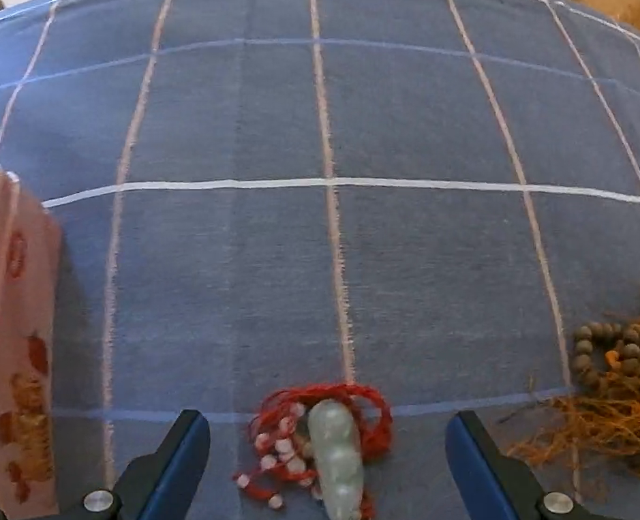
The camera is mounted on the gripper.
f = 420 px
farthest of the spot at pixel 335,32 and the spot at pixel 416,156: The spot at pixel 335,32.
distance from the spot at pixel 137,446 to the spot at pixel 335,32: 220 millimetres.
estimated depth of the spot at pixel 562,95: 205 millimetres.
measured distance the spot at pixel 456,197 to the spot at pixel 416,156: 26 millimetres.
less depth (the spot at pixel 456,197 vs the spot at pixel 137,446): The spot at pixel 137,446.
